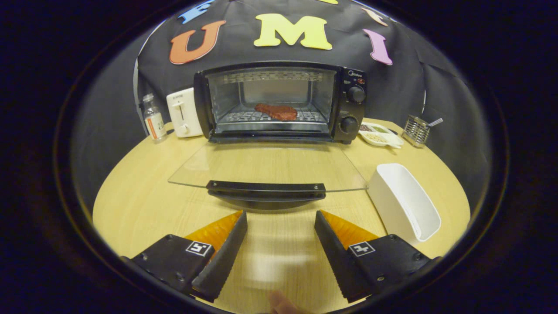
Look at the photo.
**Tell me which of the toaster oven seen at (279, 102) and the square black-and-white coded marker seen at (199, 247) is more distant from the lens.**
the toaster oven

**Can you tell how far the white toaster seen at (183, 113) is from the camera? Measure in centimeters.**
28.3 cm

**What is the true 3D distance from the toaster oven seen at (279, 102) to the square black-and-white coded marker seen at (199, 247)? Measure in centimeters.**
48.3 cm

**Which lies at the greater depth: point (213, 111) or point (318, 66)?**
point (213, 111)

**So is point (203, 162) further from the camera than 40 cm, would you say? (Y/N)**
N

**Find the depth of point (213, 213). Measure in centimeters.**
15.6 cm

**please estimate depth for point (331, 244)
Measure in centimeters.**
8.7 cm

